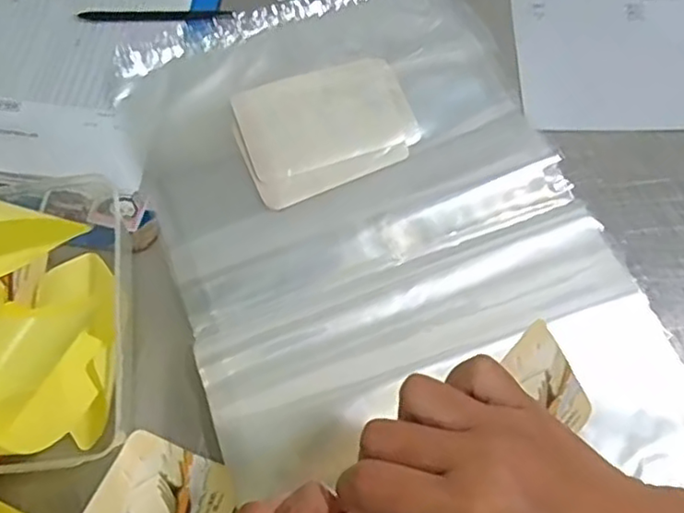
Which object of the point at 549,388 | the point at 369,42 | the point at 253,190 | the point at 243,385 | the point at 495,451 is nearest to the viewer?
the point at 495,451

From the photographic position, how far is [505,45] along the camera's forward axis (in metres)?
0.579

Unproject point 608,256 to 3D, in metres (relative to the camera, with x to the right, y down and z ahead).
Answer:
(0.200, 0.000, 0.481)

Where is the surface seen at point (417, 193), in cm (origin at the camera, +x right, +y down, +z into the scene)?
(6.1, -5.1, 52.4)

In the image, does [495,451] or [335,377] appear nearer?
[495,451]

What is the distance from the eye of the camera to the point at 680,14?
1.952ft

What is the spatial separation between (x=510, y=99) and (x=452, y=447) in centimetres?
39.8

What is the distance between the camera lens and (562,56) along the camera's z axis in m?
0.573

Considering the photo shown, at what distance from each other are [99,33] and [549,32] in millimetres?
405

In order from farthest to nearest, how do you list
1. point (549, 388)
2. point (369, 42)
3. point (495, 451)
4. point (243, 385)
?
point (369, 42), point (243, 385), point (549, 388), point (495, 451)

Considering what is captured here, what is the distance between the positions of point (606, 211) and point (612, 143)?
0.067 m

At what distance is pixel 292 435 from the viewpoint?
1.447ft

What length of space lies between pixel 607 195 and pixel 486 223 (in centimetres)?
10.5

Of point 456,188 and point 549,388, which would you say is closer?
point 549,388

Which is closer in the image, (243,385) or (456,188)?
(243,385)

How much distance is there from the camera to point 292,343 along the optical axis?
470mm

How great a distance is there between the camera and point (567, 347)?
0.454 meters

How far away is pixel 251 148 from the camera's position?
52.3 cm

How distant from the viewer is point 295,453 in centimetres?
43.5

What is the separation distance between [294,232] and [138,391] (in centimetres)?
16.5

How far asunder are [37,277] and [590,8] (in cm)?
53.1

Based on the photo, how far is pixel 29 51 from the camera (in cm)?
55.8

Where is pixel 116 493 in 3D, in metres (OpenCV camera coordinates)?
(-0.153, 0.160, 0.435)
